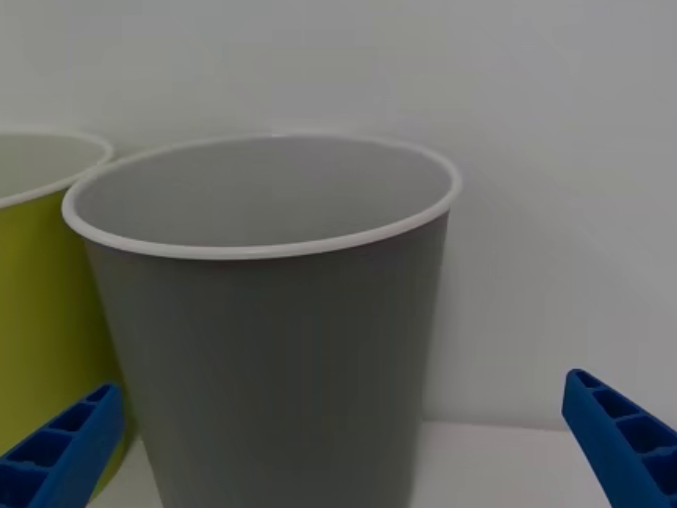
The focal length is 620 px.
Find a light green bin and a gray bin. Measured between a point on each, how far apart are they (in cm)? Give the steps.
Light green bin: at (19, 325), depth ≈ 33.6 cm
Gray bin: at (286, 388), depth ≈ 27.8 cm
Difference in the image plane ≈ 15.4 cm
Depth difference = 33.6 − 27.8 = 5.8 cm
Distance = √(difference in the image plane² + depth difference²) = √(15.4² + 5.8²) = 16.5 cm
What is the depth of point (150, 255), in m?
0.246
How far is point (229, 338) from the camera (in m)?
0.262
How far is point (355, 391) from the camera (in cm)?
29.3
